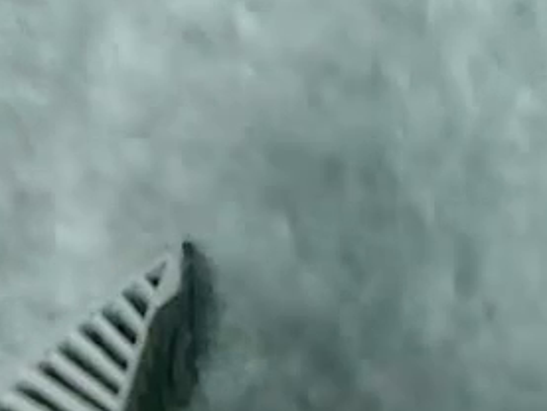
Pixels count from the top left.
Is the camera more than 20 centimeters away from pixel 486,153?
Nope

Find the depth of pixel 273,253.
~14.7 centimeters

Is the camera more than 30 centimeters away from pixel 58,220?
Nope

